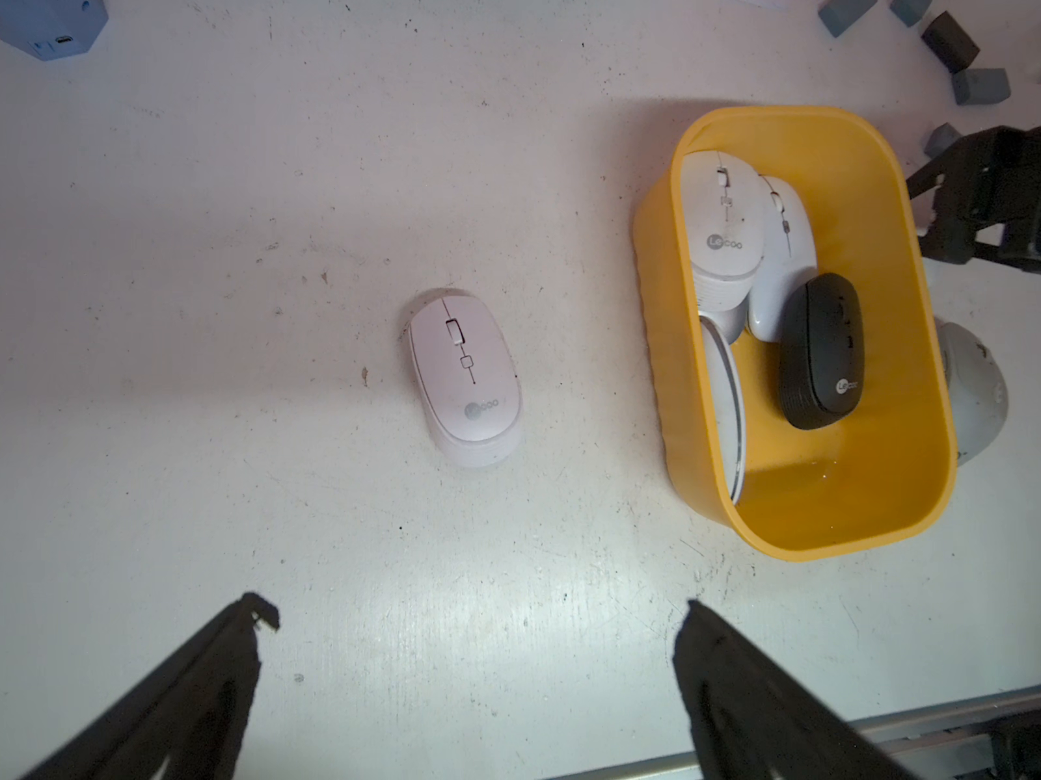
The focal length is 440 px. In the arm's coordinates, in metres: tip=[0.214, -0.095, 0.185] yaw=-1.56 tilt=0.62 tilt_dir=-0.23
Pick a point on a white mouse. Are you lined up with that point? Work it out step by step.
White mouse: pixel (461, 359)
Where the gripper would land, going straight down: (414, 512)
Offset right in the image: about 0.024 m
Offset up in the image: about 0.085 m
Image right, in the arm's axes = (cos(yaw), sin(yaw)) = (cos(-1.56), sin(-1.56)) = (0.011, -1.000)
Image up, in the arm's axes = (-sin(yaw), cos(yaw)) = (1.000, 0.011)
Move = offset right * image right + offset up * image up = 0.024 * (0.011, -1.000) + 0.085 * (1.000, 0.011) = (0.085, -0.023) m
Goal = tip + move = (0.214, -0.095) + (0.085, -0.023) = (0.299, -0.118) m
Distance to move = sqrt(0.085^2 + (-0.023)^2) = 0.088 m
Lined up (within 0.02 m)? 0.088 >= 0.02, so no
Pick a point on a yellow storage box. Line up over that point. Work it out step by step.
Yellow storage box: pixel (848, 485)
Where the gripper would land, going straight down: (414, 512)
Offset right in the image: about 0.295 m
Offset up in the image: about 0.012 m
Image right, in the arm's axes = (cos(yaw), sin(yaw)) = (cos(-1.56), sin(-1.56)) = (0.011, -1.000)
Image up, in the arm's axes = (-sin(yaw), cos(yaw)) = (1.000, 0.011)
Move = offset right * image right + offset up * image up = 0.295 * (0.011, -1.000) + 0.012 * (1.000, 0.011) = (0.015, -0.295) m
Goal = tip + move = (0.214, -0.095) + (0.015, -0.295) = (0.229, -0.390) m
Distance to move = sqrt(0.015^2 + (-0.295)^2) = 0.295 m
Lined up before the move (within 0.02 m)? 0.295 >= 0.02, so no
